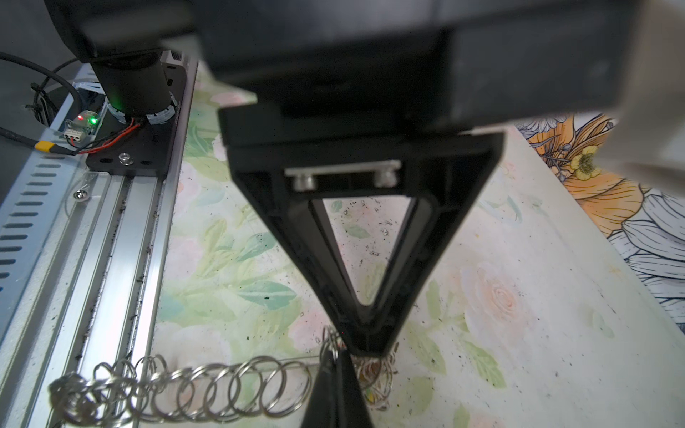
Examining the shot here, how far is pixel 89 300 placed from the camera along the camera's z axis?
0.649ft

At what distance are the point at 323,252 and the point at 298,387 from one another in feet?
0.56

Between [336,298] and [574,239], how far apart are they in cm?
54.1

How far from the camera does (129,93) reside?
0.25m

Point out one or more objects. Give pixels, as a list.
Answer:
- split ring (328,344)

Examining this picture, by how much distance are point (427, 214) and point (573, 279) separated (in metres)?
0.47

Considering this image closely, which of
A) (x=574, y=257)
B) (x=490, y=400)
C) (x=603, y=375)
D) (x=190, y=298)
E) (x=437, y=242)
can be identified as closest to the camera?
(x=437, y=242)

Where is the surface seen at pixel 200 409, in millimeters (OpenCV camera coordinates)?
(-102, 128, 180)

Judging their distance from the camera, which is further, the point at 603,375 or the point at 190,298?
the point at 603,375

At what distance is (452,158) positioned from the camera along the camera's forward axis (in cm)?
5.4

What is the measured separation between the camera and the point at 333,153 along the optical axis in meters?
0.05

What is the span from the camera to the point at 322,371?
7.7 cm

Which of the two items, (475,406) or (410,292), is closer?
(410,292)

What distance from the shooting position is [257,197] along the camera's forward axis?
0.209 ft

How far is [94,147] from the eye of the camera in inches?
9.89

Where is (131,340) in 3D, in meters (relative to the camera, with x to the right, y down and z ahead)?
(-0.167, 0.087, 0.196)

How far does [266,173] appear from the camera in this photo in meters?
0.06

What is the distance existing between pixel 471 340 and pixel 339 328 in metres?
0.25
